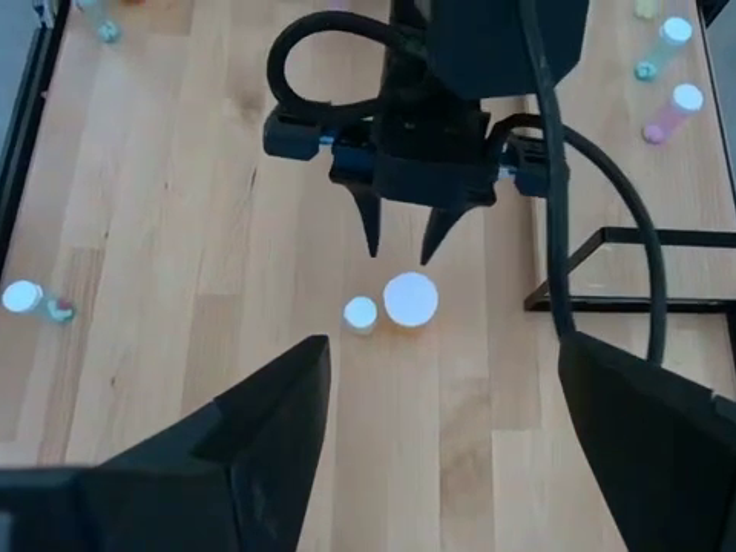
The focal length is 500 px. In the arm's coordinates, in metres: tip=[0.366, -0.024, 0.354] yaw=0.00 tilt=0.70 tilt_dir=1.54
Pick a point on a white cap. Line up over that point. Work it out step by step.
White cap: at (408, 293)
Where the gripper would land: (403, 424)
Offset right in the image ≈ 0.002 m
Offset up in the image ≈ 0.101 m
Image right, in the arm's axes = (cos(yaw), sin(yaw)) = (cos(0.00), sin(0.00)) = (1.000, 0.000)
Image up, in the arm's axes = (-sin(yaw), cos(yaw)) = (0.000, 1.000)
Move = offset right · image right + offset up · image up = 0.002 · (1.000, 0.000) + 0.101 · (0.000, 1.000) = (0.002, 0.101) m
Target = tip + move = (0.366, -0.024) + (0.002, 0.101) = (0.368, 0.077) m
Distance to move = √(0.002² + 0.101²) = 0.101 m
Lined up before the move (within 0.02 m)? 0.101 ≥ 0.02, so no
